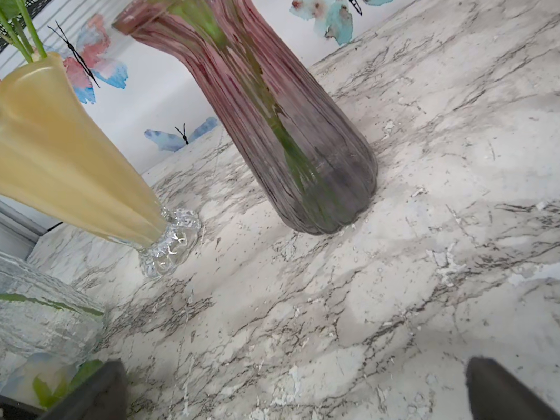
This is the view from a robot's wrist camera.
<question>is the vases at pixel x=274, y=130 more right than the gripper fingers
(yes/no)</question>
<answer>no</answer>
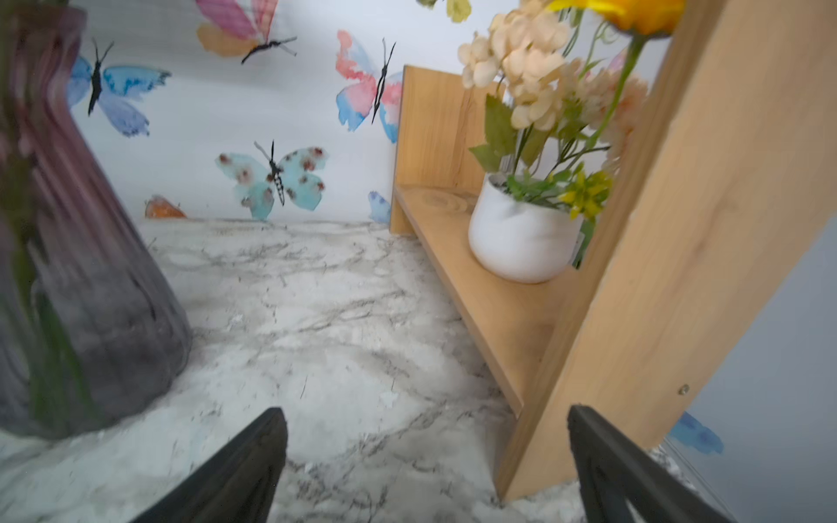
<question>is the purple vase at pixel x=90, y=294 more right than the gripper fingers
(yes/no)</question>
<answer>no</answer>
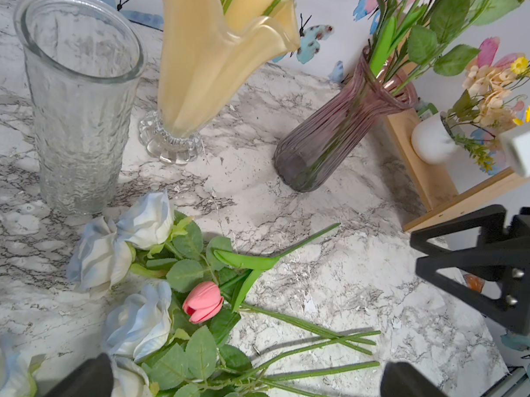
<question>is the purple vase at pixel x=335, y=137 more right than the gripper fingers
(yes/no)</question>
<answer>yes</answer>
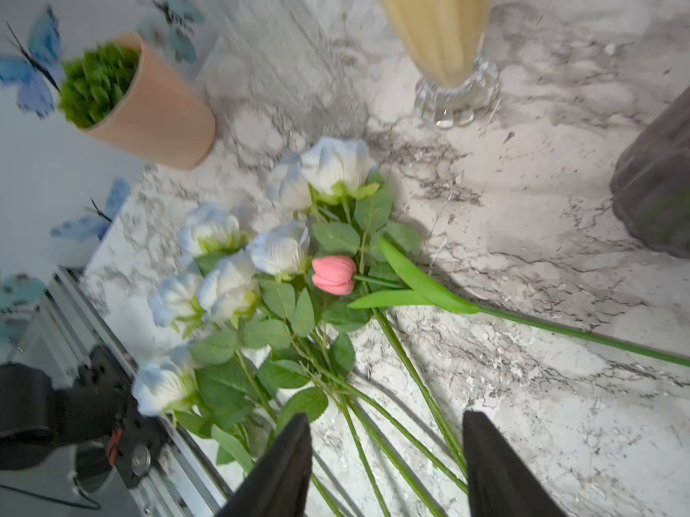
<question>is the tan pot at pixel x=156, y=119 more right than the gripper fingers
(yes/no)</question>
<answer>no</answer>
